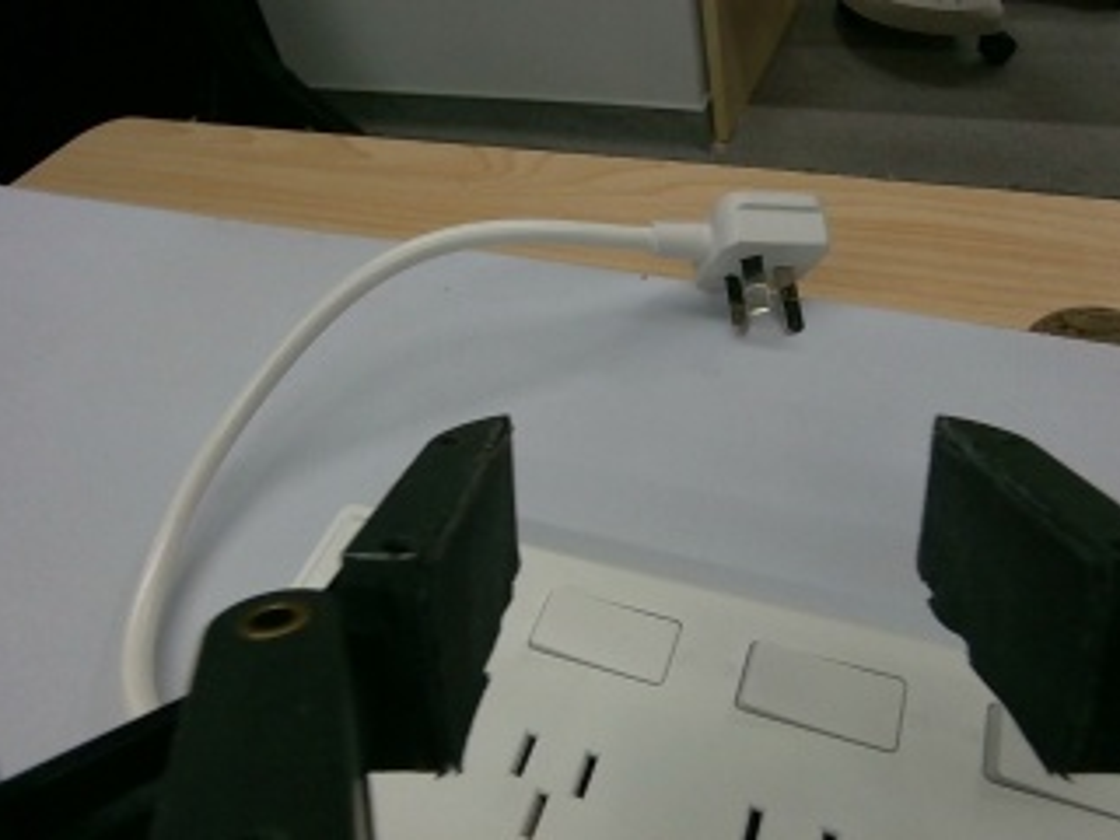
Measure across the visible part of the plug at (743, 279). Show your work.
True span ≈ 4.1 cm
Opposite edges: (743, 194), (743, 330)
Span in pixels = 330 - 194 = 136 px
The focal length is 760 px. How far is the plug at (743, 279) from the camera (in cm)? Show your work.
Depth = focal length · true span / span in pixels = 760 · 4.1 / 136 = 22.9 cm
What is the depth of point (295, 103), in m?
1.226
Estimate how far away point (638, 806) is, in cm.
13.4
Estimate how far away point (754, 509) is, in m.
0.198
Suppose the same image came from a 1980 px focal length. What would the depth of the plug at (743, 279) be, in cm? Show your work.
Depth = focal length · true span / span in pixels = 1980 · 4.1 / 136 = 59.7 cm
